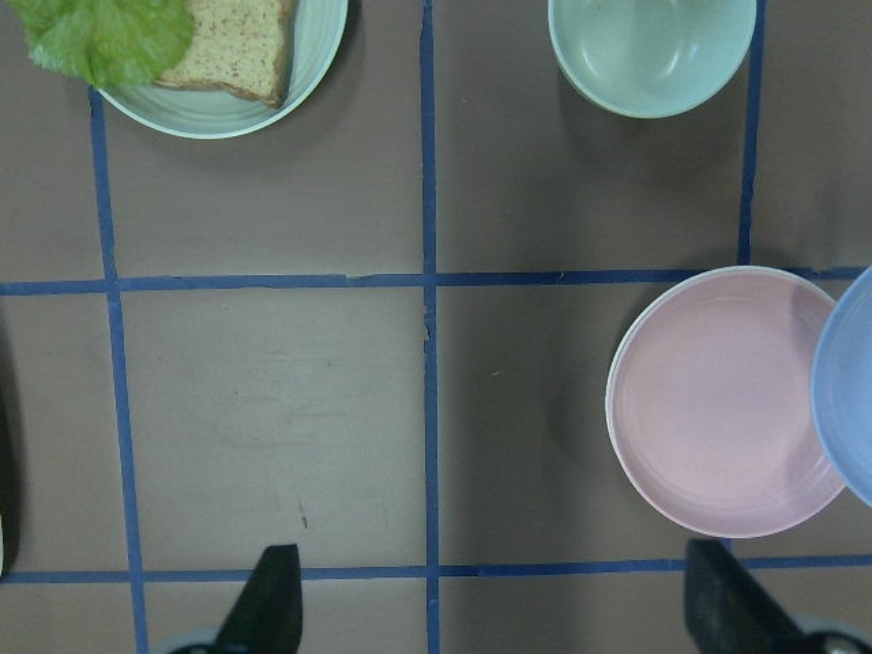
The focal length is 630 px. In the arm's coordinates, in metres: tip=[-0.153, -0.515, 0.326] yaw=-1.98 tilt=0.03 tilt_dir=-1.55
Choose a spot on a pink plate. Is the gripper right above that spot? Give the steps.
Pink plate: pixel (713, 432)
Where the gripper would land: (448, 359)
Gap right in the picture ≈ 0.207 m
Gap up in the picture ≈ -0.064 m
Picture right, in the arm's axes = (cos(yaw), sin(yaw)) = (cos(-1.98), sin(-1.98)) = (-0.398, -0.917)
Picture up, in the arm's axes = (-sin(yaw), cos(yaw)) = (0.917, -0.398)
Move = gap right × picture right + gap up × picture up = 0.207 × (-0.398, -0.917) + (-0.064) × (0.917, -0.398) = (-0.141, -0.164) m
Goal = tip + move = (-0.153, -0.515) + (-0.141, -0.164) = (-0.294, -0.679) m
Distance to move = √((-0.141)² + (-0.164)²) = 0.216 m
Lined up (within 0.02 m)? 0.216 ≥ 0.02, so no
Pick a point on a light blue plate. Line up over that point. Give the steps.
Light blue plate: pixel (842, 357)
Where the gripper would land: (448, 359)
Gap right in the picture ≈ 0.272 m
Gap up in the picture ≈ 0.003 m
Picture right, in the arm's axes = (cos(yaw), sin(yaw)) = (cos(-1.98), sin(-1.98)) = (-0.398, -0.917)
Picture up, in the arm's axes = (-sin(yaw), cos(yaw)) = (0.917, -0.398)
Move = gap right × picture right + gap up × picture up = 0.272 × (-0.398, -0.917) + 0.003 × (0.917, -0.398) = (-0.106, -0.251) m
Goal = tip + move = (-0.153, -0.515) + (-0.106, -0.251) = (-0.259, -0.766) m
Distance to move = √((-0.106)² + (-0.251)²) = 0.272 m
Lined up already (within 0.02 m)? 0.272 ≥ 0.02, so no
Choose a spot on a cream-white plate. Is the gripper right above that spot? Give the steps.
Cream-white plate: pixel (192, 115)
Where the gripper would land: (448, 359)
Gap right in the picture ≈ -0.180 m
Gap up in the picture ≈ 0.186 m
Picture right, in the arm's axes = (cos(yaw), sin(yaw)) = (cos(-1.98), sin(-1.98)) = (-0.398, -0.917)
Picture up, in the arm's axes = (-sin(yaw), cos(yaw)) = (0.917, -0.398)
Move = gap right × picture right + gap up × picture up = -0.180 × (-0.398, -0.917) + 0.186 × (0.917, -0.398) = (0.242, 0.091) m
Goal = tip + move = (-0.153, -0.515) + (0.242, 0.091) = (0.089, -0.424) m
Distance to move = √(0.242² + 0.091²) = 0.259 m
Lined up (within 0.02 m)? 0.259 ≥ 0.02, so no
